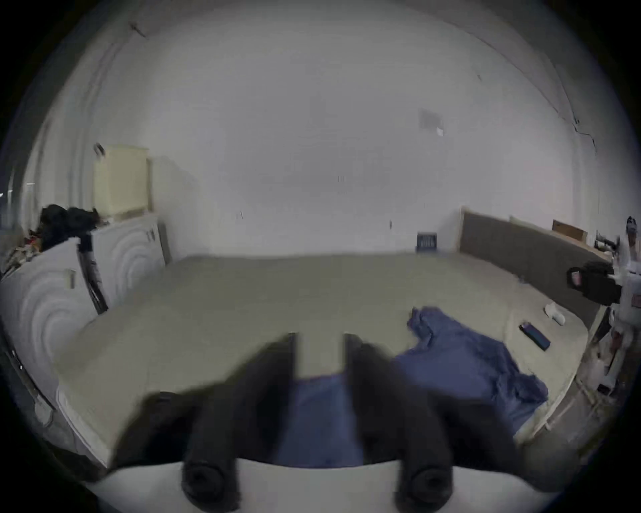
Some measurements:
Give me the range from the camera to the surface at (212, 199). (Unit: cm) Reply in plain English.

The z-distance from the camera to the surface at (212, 199) is 108.1cm.

what is distance of the surface at (355, 280) to the camera
(Unit: cm) Reply in plain English.

In this image, the depth of the surface at (355, 280) is roughly 82.8cm.

Roughly how far is the surface at (355, 280) from the surface at (266, 149) in the actual scene? (Unit: cm) Reply in plain English.

Measured point to point, the surface at (355, 280) and the surface at (266, 149) are 92.9cm apart.

Which of the two, the surface at (216, 334) or the surface at (328, 156), is further from the camera? Reply in plain English.

Between the surface at (216, 334) and the surface at (328, 156), the object deeper in the scene is the surface at (328, 156).

